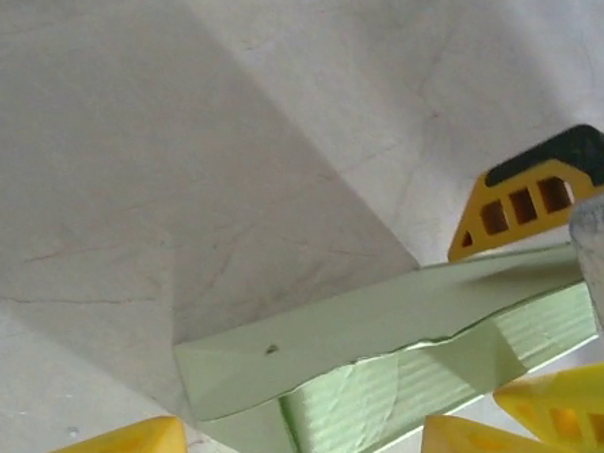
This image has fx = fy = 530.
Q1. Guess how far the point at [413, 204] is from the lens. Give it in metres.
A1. The z-distance from the camera to the point at [413, 204] is 0.319 m.

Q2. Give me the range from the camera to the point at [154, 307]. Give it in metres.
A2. The point at [154, 307] lies at roughly 0.237 m from the camera.

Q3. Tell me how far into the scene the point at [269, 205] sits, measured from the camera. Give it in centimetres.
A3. From the viewpoint of this photo, the point at [269, 205] is 27.3 cm away.

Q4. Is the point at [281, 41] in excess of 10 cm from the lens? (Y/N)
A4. Y

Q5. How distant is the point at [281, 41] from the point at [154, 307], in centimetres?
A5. The distance from the point at [154, 307] to the point at [281, 41] is 16.0 cm.

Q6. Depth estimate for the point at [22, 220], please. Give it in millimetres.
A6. Looking through the camera, the point at [22, 220] is about 218 mm away.

